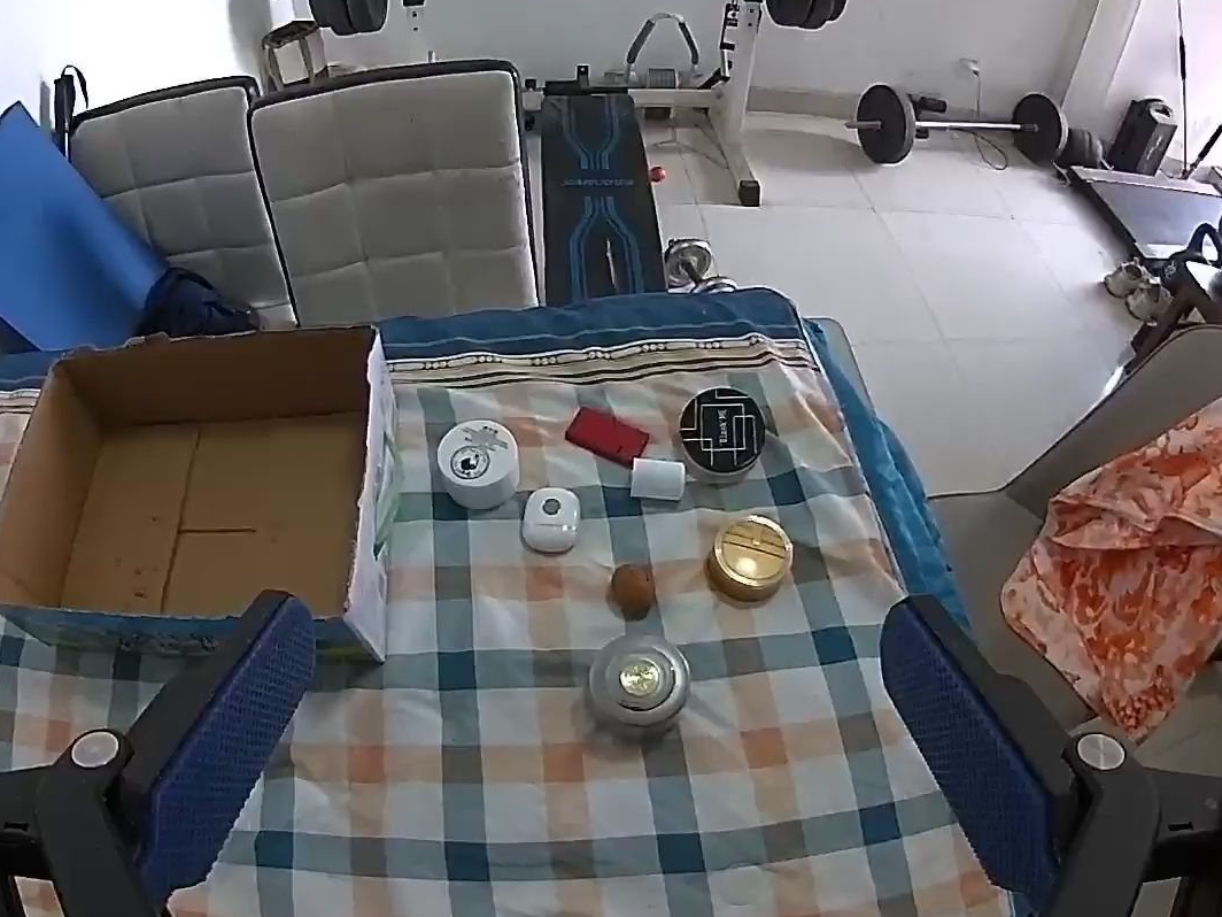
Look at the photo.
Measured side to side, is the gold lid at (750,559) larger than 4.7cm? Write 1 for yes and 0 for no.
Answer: 1
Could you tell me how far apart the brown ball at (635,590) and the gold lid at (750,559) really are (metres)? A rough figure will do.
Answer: Around 0.09m.
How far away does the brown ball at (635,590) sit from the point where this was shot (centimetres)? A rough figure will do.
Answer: Around 52cm.
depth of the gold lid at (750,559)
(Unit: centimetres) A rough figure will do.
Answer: Around 53cm.
